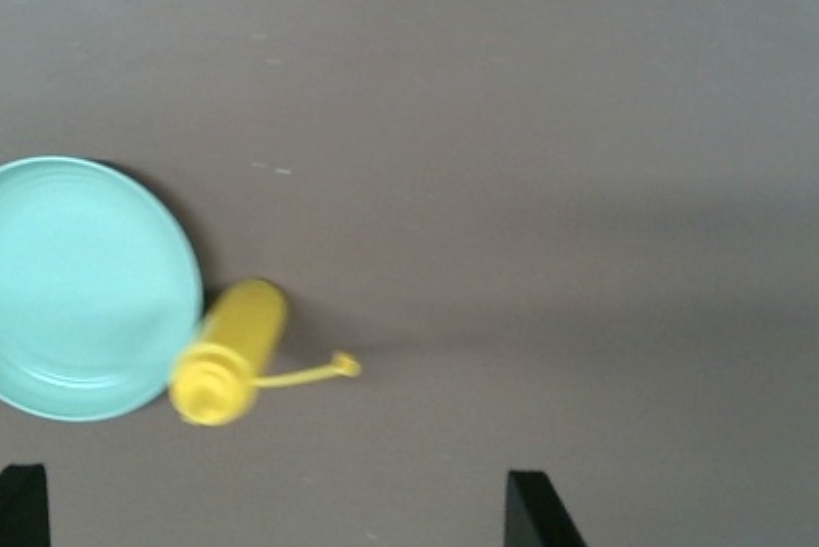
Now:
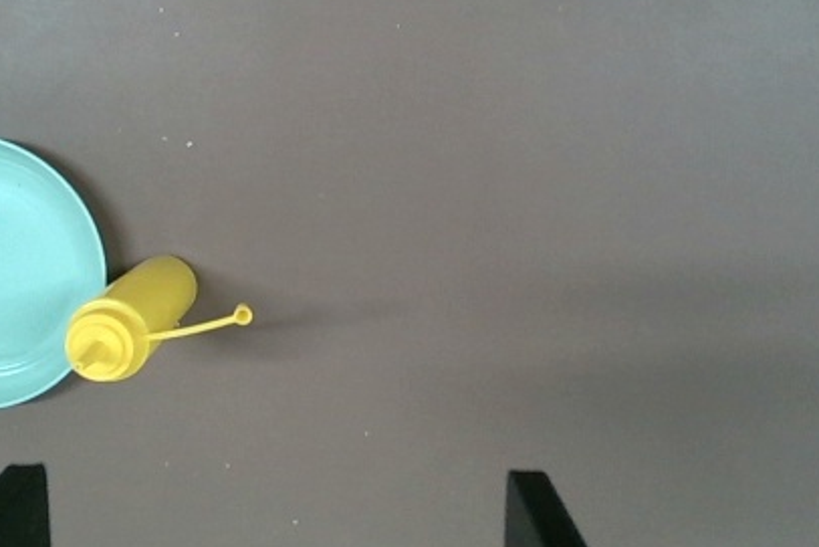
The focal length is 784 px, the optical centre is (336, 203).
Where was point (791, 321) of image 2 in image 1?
out of view
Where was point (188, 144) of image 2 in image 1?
[283, 171]
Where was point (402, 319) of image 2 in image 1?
[489, 350]
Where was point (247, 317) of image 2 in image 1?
[347, 367]
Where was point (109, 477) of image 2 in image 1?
[195, 486]
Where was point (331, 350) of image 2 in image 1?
[417, 376]
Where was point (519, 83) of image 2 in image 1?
[621, 120]
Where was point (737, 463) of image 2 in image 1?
out of view
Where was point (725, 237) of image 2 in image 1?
out of view
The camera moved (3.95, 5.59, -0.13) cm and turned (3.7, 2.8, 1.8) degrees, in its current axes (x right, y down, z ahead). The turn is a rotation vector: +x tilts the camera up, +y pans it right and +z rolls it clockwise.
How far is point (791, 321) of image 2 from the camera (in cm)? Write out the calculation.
Same point in image 1: out of view, so can't triangulate
Estimated depth ≈ 56.3 cm
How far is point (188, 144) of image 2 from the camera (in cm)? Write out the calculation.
Same point in image 1: (283, 171)
Lens distortion: small
Corrected for the turn = (283, 171) rotated by (-3.7, -2.8, -1.8) degrees = (244, 224)
Parallax in y = 224 - 144 = 80 px
Pixels from centre = 224 - 203 = 21 px
Depth = (focal length · move down - pixels from centre · move ahead) / parallax = (784 · 5.59 - 21 · (-0.13)) / 80 = (4382.56 - (-2.73)) / 80 = 4385.29 / 80 = 54.8 cm
